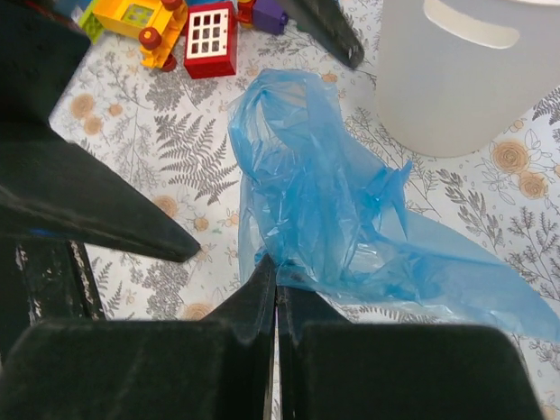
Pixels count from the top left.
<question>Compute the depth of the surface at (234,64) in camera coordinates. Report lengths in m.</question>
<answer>0.48 m</answer>
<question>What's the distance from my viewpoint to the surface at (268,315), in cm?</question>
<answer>8 cm</answer>
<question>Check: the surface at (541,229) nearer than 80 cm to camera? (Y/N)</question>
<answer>Y</answer>
